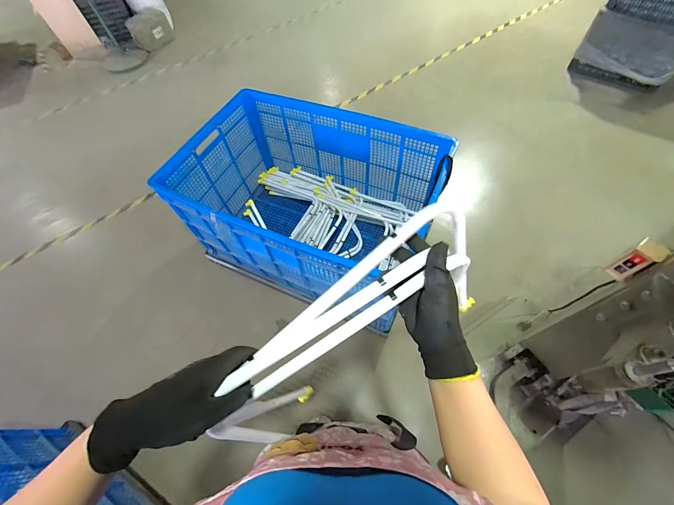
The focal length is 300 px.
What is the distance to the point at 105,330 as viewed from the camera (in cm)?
201.8

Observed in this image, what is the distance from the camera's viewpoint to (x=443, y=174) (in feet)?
3.63

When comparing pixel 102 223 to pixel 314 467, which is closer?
pixel 314 467

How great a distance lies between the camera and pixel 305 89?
222.9 cm

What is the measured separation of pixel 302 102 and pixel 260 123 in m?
0.34

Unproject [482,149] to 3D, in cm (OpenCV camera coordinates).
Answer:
(107.4, -75.8, 219.4)

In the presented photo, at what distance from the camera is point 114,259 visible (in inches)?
89.78

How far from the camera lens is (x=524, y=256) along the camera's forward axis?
1.75 m

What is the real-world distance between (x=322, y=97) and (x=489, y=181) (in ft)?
4.72

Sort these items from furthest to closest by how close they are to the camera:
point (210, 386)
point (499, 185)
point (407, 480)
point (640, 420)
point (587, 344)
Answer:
1. point (499, 185)
2. point (640, 420)
3. point (587, 344)
4. point (210, 386)
5. point (407, 480)

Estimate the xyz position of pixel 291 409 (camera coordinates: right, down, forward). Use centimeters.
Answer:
(-20.0, 68.7, 130.3)

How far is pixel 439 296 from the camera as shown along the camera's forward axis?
33.4 cm

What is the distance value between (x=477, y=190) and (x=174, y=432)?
2481mm

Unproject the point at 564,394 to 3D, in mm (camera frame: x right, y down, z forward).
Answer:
(845, 530, 1107)

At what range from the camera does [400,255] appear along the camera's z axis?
0.40m

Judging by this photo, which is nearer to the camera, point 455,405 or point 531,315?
point 455,405

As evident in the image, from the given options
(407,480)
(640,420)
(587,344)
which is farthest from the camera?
(640,420)

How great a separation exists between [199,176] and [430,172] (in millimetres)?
1078

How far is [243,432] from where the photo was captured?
40.6 cm

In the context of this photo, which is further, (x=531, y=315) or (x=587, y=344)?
(x=531, y=315)

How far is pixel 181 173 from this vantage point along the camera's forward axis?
128.9cm

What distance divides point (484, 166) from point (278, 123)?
1546 millimetres

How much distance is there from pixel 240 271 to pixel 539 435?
5.052 ft
